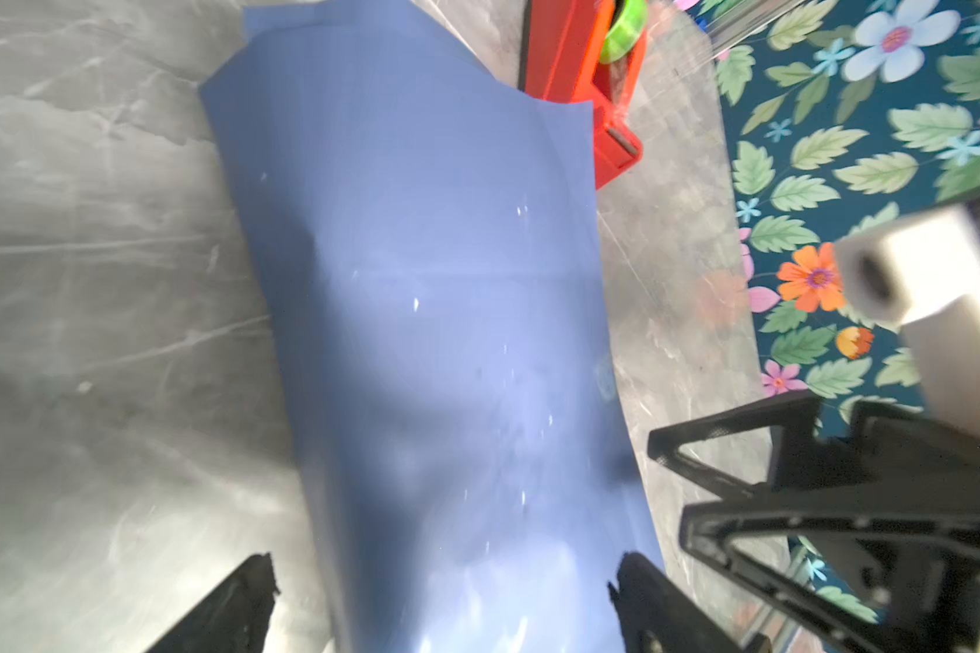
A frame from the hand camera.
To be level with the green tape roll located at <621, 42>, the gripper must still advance 254mm.
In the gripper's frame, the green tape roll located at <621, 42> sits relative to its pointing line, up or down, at 145mm up.
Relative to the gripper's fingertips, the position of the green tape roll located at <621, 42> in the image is higher.
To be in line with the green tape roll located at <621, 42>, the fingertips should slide 117mm right.
